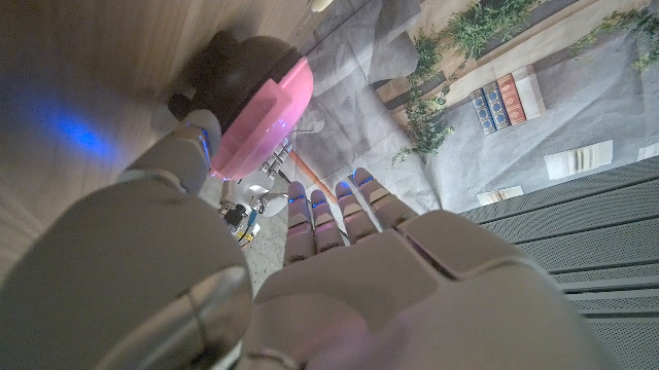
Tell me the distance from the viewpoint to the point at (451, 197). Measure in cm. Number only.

90.8

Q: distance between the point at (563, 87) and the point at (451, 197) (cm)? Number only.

43.7

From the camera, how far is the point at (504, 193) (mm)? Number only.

817

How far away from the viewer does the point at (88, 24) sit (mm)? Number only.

72

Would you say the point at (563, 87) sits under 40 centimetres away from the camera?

no

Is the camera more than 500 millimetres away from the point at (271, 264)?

yes

